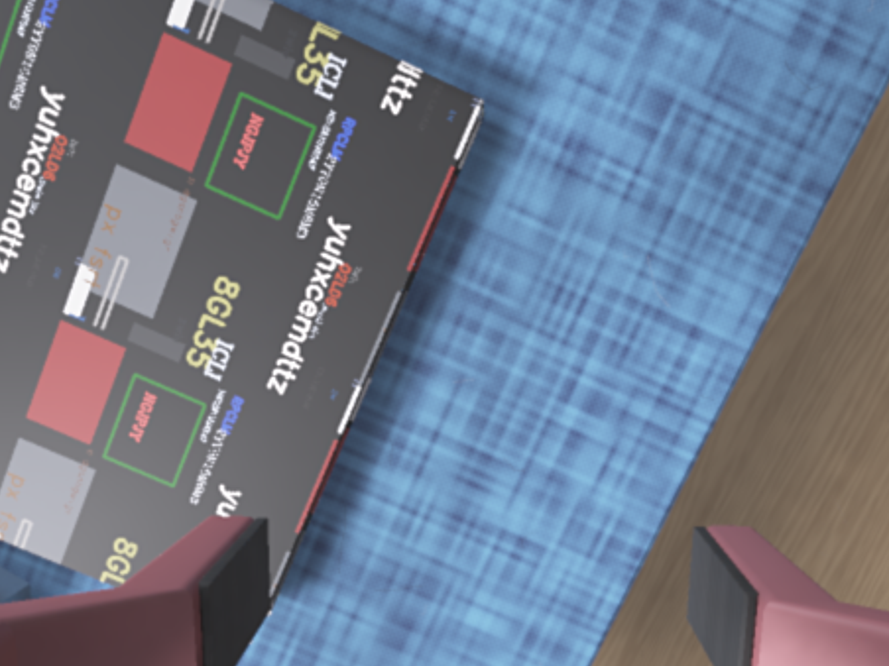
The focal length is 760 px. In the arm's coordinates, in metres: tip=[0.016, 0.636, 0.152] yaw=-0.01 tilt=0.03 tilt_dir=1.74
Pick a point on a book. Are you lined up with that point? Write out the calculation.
Book: pixel (156, 234)
Where the gripper would land: (485, 440)
Gap right in the picture ~ -0.090 m
Gap up in the picture ~ 0.058 m
Picture right, in the arm's axes = (cos(yaw), sin(yaw)) = (cos(-0.01), sin(-0.01)) = (1.000, -0.010)
Picture up, in the arm's axes = (-sin(yaw), cos(yaw)) = (0.010, 1.000)
Move = gap right * picture right + gap up * picture up = -0.090 * (1.000, -0.010) + 0.058 * (0.010, 1.000) = (-0.089, 0.059) m
Goal = tip + move = (0.016, 0.636) + (-0.089, 0.059) = (-0.073, 0.695) m
Distance to move = sqrt((-0.089)**2 + 0.059**2) = 0.107 m
Lined up (within 0.02 m)? 0.107 >= 0.02, so no
